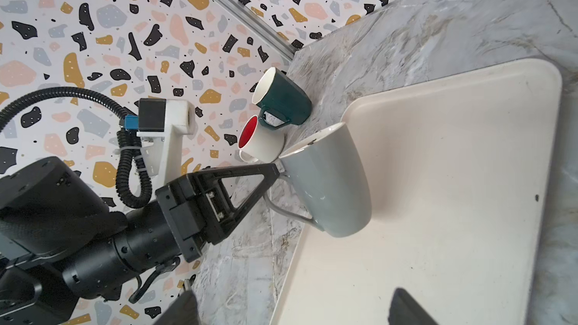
Which way, right or left, is the correct direction to pan the camera to centre the tray at pixel (454, 139)?
right
If this photo were rotated a quarter turn clockwise, which part would the tray at pixel (454, 139) end up in, bottom or top?
bottom
